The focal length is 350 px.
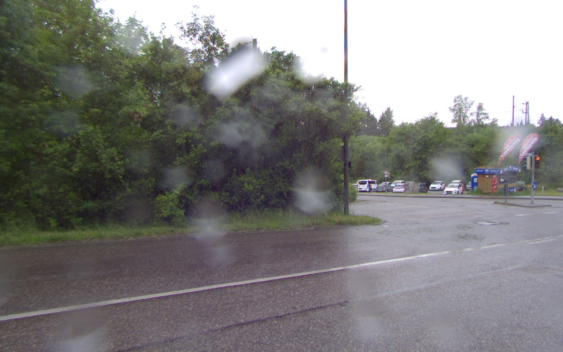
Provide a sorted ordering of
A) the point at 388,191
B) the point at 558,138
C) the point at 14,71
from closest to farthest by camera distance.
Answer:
the point at 14,71 → the point at 388,191 → the point at 558,138

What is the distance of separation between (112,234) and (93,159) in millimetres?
2522

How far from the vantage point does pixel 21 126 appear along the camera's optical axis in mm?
9625

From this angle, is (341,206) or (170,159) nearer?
(170,159)

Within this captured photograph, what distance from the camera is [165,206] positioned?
9.13 meters

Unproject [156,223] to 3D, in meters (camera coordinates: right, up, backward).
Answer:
(-3.47, -1.27, -9.61)

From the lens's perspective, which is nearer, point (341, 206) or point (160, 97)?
point (160, 97)

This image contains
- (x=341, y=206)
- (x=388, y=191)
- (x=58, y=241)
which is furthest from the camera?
(x=388, y=191)

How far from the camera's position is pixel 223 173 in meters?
12.3

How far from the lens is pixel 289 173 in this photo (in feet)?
45.1

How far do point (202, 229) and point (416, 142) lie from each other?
6372 centimetres

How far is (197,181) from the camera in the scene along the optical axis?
10.8m

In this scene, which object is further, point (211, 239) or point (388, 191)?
point (388, 191)

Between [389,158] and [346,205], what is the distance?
223ft

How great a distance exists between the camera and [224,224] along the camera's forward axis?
9.66 meters

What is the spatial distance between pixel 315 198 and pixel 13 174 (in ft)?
29.4

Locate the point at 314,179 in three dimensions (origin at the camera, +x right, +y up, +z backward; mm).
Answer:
(1183, -116, -12680)

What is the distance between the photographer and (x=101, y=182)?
9646 millimetres

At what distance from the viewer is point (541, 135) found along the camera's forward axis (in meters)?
55.6

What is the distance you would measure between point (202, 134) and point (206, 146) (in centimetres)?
94

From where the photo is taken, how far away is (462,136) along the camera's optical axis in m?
66.5

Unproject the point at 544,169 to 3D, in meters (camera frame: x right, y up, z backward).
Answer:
(40.08, 0.90, -53.67)

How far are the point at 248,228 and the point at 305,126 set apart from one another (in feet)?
14.0
